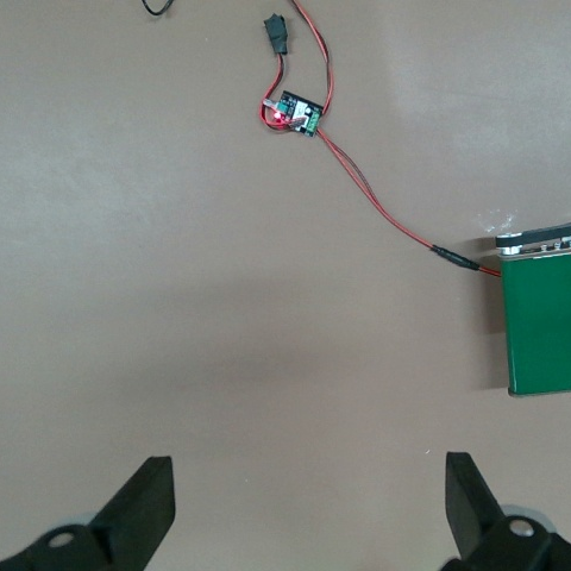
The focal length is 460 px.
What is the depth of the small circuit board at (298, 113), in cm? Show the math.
Actual size ≈ 5.1 cm
Opposite edges: (276, 104), (317, 122)
Size in pixels = √((317 - 276)² + (122 - 104)²) = 45 px
Depth = focal length · actual size / size in pixels = 460 · 5.1 / 45 = 52.1 cm
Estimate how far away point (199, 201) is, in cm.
55.3
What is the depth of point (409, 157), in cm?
52.5
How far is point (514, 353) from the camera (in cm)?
49.5
